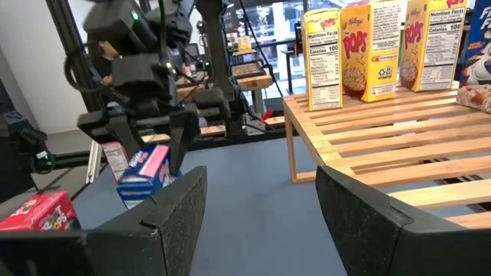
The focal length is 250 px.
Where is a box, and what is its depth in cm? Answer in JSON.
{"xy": [146, 175], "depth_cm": 24.9}
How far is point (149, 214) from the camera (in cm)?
6.5
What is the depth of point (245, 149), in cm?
66.5
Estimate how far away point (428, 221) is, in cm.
6.1
